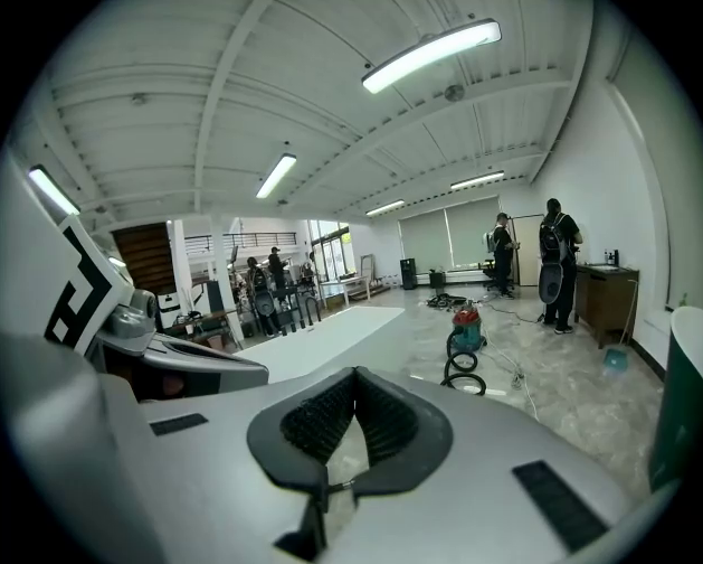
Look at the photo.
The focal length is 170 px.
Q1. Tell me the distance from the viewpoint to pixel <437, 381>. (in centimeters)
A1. about 128.7 cm

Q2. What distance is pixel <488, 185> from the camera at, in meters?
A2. about 3.611 m

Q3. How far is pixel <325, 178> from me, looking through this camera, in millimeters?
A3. about 2793 mm

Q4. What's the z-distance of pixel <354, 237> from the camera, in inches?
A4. about 225.1 in

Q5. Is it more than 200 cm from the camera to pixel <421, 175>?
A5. yes

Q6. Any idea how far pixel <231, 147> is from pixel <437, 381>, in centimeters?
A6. about 366.1 cm

